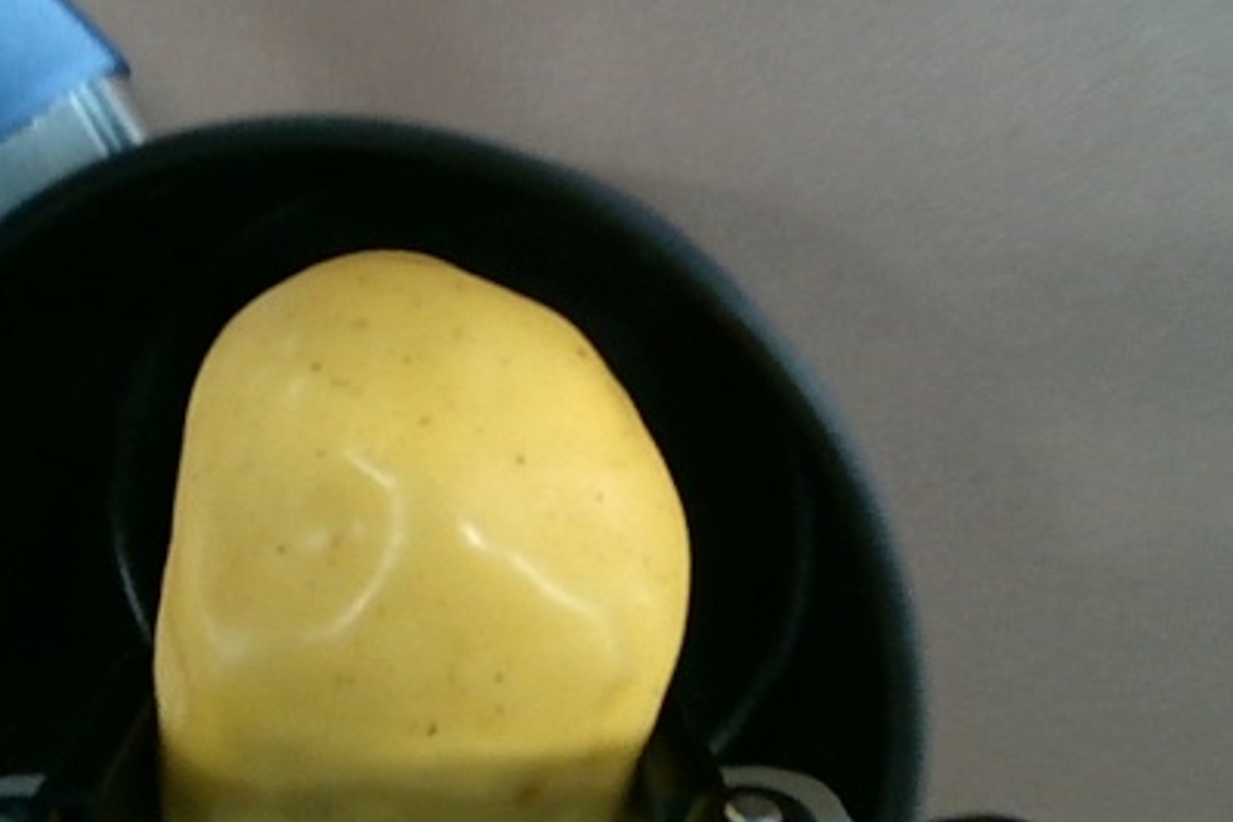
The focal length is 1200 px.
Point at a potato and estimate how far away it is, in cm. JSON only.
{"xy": [424, 588], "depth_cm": 12.3}
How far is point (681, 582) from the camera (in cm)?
13.7
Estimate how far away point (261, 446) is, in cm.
13.0
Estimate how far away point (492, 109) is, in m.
0.24
